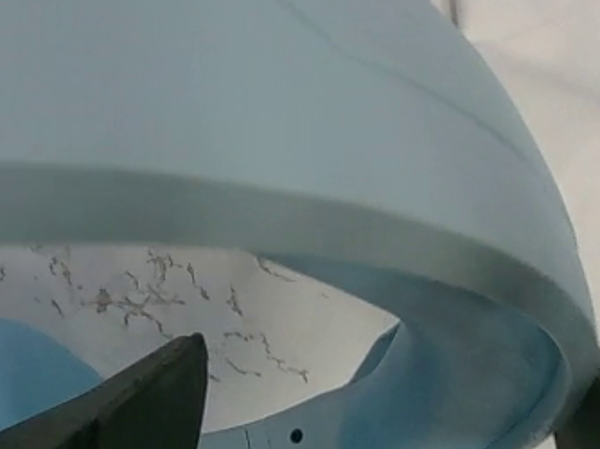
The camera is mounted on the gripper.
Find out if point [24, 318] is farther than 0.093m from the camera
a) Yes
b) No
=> a
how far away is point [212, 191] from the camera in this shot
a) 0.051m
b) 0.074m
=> a
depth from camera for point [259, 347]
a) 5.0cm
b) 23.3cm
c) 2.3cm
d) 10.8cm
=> b
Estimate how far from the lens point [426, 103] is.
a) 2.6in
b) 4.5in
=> a
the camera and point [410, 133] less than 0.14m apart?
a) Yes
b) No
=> a
